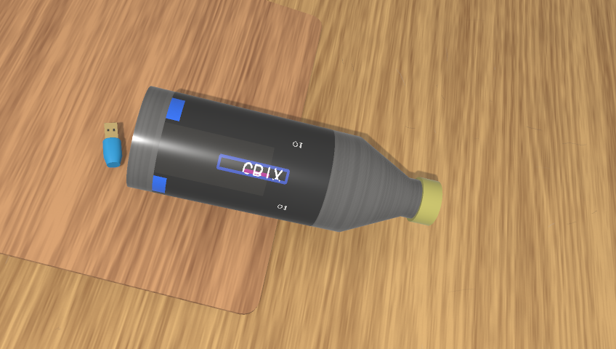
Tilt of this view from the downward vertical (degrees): 31 deg
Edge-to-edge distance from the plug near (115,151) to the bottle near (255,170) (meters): 0.010 m
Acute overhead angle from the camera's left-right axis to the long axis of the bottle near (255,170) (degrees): 7 deg
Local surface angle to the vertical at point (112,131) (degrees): 90 deg
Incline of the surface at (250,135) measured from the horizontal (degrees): 2 deg
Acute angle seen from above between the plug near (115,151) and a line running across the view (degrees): 78 deg
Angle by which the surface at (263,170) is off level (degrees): 37 deg
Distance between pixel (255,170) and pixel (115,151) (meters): 0.099 m
